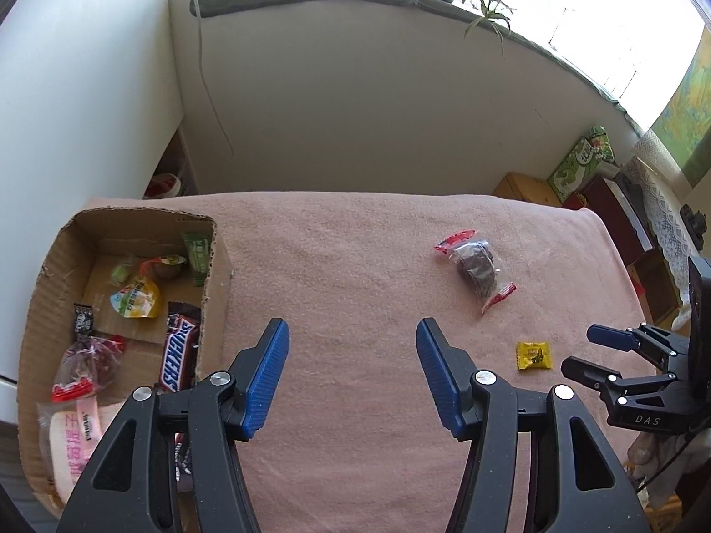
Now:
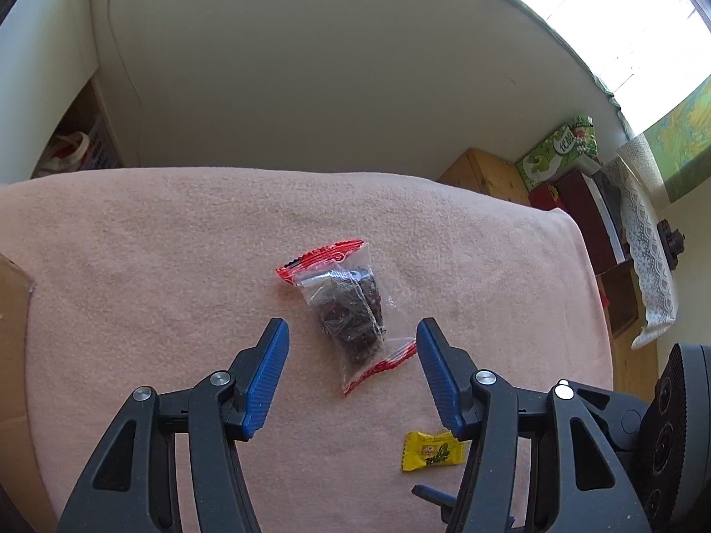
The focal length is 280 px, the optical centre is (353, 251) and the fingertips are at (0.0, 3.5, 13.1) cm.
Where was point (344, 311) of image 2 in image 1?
[477, 263]
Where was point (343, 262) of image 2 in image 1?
[470, 239]
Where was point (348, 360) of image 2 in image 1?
[480, 295]
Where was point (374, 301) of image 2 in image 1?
[491, 257]
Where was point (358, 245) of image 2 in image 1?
[473, 232]
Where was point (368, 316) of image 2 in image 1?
[490, 265]
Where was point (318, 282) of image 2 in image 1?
[463, 248]
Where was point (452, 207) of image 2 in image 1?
[513, 211]
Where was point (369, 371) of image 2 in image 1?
[492, 300]
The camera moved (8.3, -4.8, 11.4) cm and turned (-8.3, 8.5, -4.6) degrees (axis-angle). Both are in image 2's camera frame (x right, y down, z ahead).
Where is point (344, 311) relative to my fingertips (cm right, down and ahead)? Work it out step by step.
Match in image 1: (477, 263)
Lens distortion: too large to triangulate
Depth ~ 13.8 cm
Right of the camera = (x - centre x) * depth / focal length = (344 - 353) * 13.8 / 280 = -0.4 cm
Down from the camera = (y - centre y) * depth / focal length = (311 - 251) * 13.8 / 280 = 3.0 cm
Offset = (right, down, depth) - fingertips = (-0.4, 3.0, 13.8) - (0.0, 3.5, 13.1) = (-0.4, -0.5, 0.7) cm
If I closed now, would that point be between the fingertips? maybe
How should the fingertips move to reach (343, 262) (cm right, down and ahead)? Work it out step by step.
Match in image 1: (470, 239)
Lens distortion: too large to triangulate
Depth ~ 15.1 cm
Right of the camera = (x - centre x) * depth / focal length = (343 - 353) * 15.1 / 280 = -0.5 cm
Down from the camera = (y - centre y) * depth / focal length = (262 - 251) * 15.1 / 280 = 0.6 cm
Offset = (right, down, depth) - fingertips = (-0.5, 0.6, 15.1) - (0.0, 3.5, 13.1) = (-0.5, -2.9, 2.0) cm
If I closed now, would that point be between the fingertips? no
